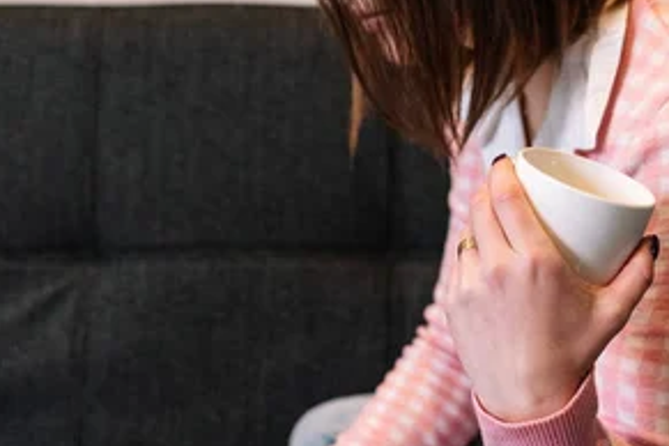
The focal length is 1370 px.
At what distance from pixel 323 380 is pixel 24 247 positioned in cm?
37

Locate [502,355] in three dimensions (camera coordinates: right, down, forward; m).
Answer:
(0.10, 0.08, 0.78)

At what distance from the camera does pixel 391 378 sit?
4.22 feet

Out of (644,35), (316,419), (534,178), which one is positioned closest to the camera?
(534,178)

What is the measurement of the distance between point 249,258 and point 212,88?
0.64ft

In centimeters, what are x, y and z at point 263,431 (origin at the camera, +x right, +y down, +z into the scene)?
(-8, 23, 152)

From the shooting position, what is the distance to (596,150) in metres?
0.94

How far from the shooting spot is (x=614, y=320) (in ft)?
2.50

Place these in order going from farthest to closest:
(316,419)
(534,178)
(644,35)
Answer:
1. (316,419)
2. (644,35)
3. (534,178)

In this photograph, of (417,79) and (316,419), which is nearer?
(417,79)

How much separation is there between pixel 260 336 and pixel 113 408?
7.1 inches

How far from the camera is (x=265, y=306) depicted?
1.52m

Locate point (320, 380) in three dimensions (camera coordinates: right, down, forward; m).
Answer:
(-0.01, 0.17, 1.52)

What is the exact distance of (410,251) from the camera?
1.55m

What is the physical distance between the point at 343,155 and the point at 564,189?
2.68 feet

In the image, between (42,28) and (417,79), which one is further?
(42,28)

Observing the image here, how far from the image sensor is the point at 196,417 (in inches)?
60.1

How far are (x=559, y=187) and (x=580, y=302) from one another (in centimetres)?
7

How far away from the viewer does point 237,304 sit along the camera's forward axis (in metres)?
1.53

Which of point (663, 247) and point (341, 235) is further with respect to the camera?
point (341, 235)

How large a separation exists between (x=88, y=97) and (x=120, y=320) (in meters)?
0.25

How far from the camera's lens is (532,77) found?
1.00 meters

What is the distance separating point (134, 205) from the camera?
1.55 meters
